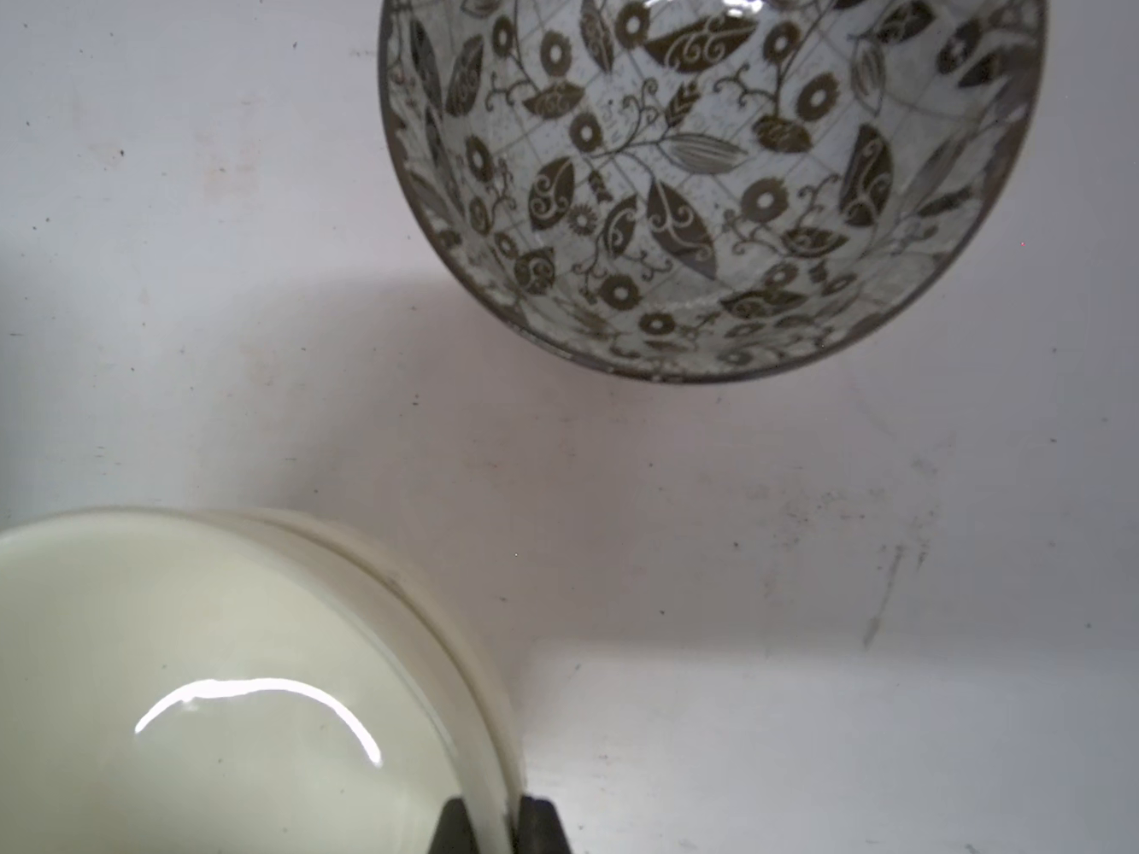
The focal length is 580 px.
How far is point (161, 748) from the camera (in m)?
0.123
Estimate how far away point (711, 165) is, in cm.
14.9
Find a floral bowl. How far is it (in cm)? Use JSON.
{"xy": [710, 172], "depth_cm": 14.9}
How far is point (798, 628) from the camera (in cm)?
15.4
